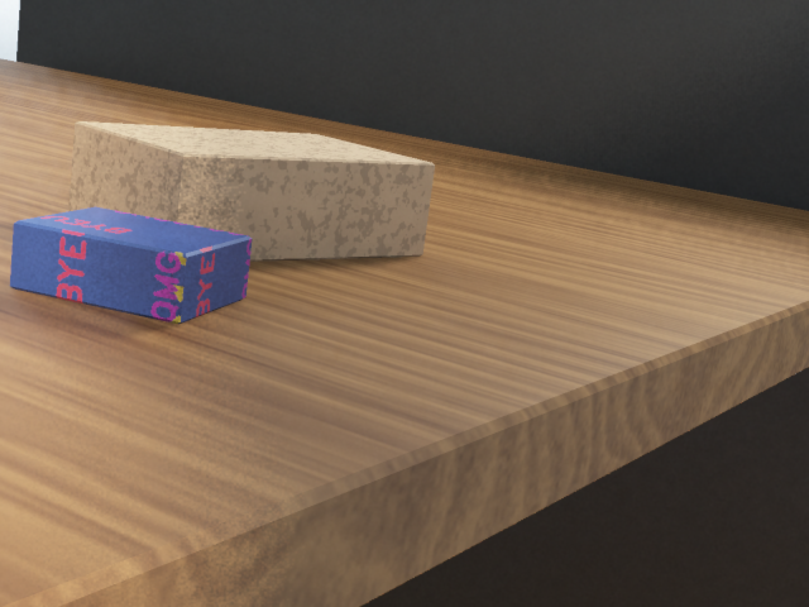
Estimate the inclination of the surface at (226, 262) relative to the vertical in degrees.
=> 0
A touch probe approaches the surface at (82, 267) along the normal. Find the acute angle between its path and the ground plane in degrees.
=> 0
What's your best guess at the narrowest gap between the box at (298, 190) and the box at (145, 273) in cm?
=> 2.5
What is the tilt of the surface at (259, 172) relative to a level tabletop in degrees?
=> 90
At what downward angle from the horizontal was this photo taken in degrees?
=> 12
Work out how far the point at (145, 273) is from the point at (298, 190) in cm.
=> 10.5
